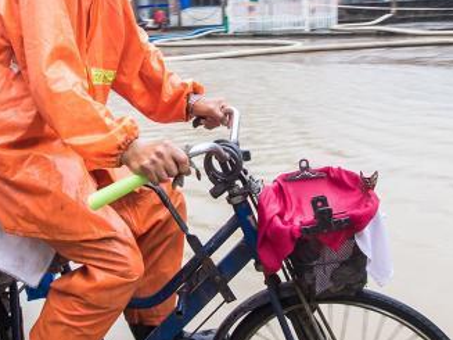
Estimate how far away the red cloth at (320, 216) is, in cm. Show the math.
Edges: (257, 231), (375, 185)
Real size ≈ 34.7 cm
Size in the image = √((375 - 257)² + (231 - 185)²) = 127 px
Focal length ≈ 690 px
Distance from the camera = focal length · real size / size in the image = 690 · 34.7 / 127 = 188.5 cm
